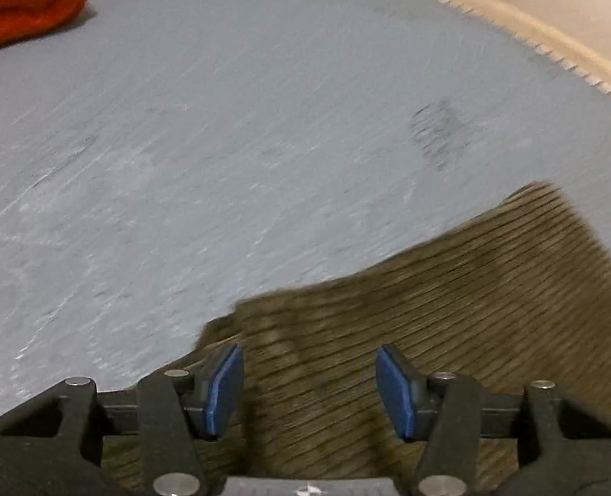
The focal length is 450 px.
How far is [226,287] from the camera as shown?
0.970 ft

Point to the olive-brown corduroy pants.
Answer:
(495, 288)

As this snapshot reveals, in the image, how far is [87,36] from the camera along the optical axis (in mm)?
601

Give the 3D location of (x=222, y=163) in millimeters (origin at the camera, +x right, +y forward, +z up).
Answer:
(-73, 390, 74)

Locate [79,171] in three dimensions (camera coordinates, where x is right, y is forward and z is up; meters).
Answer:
(-0.201, 0.364, 0.067)

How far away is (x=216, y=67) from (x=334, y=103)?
0.166 metres

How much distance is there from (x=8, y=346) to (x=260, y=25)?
0.612 metres

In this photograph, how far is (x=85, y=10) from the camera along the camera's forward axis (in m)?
0.702

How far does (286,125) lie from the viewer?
17.54 inches

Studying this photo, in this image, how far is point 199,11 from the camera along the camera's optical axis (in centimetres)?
70.5

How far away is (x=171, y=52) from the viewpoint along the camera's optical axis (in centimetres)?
56.3

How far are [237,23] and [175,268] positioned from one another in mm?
524

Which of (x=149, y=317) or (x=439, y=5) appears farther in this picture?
(x=439, y=5)

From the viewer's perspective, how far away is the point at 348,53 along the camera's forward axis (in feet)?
2.005

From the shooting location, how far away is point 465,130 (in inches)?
19.18

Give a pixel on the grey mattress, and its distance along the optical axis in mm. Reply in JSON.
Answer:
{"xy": [202, 131], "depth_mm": 426}

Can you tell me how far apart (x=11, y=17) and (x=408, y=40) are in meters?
0.676

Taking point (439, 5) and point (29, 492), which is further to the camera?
point (439, 5)
